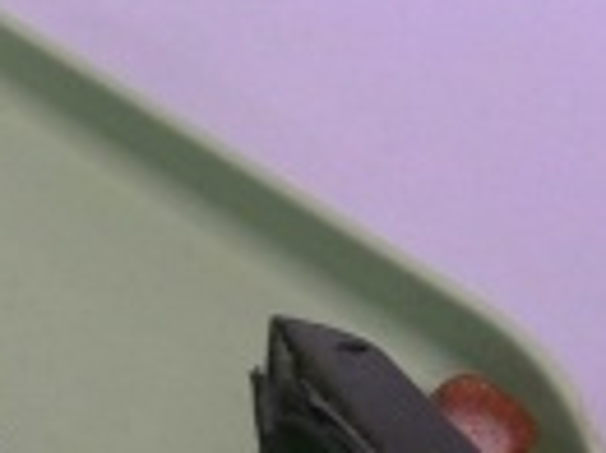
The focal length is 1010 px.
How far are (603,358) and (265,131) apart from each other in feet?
0.23

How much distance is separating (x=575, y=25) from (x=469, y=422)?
94mm

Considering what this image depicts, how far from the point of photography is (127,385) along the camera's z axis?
0.519 ft

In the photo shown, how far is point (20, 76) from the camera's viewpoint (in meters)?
0.18

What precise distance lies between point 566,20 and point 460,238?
2.26 inches

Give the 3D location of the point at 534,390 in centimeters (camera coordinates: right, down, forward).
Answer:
(3.4, 2.6, 16.6)

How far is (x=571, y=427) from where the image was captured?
16.2 centimetres

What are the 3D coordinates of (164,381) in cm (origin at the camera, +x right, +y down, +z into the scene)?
(-2.2, 2.5, 16.0)

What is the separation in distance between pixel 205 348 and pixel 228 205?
2.6 centimetres

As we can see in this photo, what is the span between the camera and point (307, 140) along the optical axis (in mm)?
195

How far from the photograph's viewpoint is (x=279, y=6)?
0.689ft

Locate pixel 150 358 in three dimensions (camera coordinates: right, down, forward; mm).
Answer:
(-24, 21, 162)

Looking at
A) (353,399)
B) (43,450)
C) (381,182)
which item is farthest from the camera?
(381,182)

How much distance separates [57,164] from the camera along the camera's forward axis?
17.6 cm

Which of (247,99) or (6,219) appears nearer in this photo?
(6,219)

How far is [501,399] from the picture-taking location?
0.545ft

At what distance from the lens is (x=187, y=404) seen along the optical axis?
0.16 m

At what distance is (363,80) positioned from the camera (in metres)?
0.20

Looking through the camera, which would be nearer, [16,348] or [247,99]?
[16,348]

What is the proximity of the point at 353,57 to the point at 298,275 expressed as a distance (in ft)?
0.17

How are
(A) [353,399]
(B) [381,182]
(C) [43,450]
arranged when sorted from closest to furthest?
(A) [353,399]
(C) [43,450]
(B) [381,182]

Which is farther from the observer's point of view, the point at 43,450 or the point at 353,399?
the point at 43,450

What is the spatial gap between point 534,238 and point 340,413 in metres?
0.11
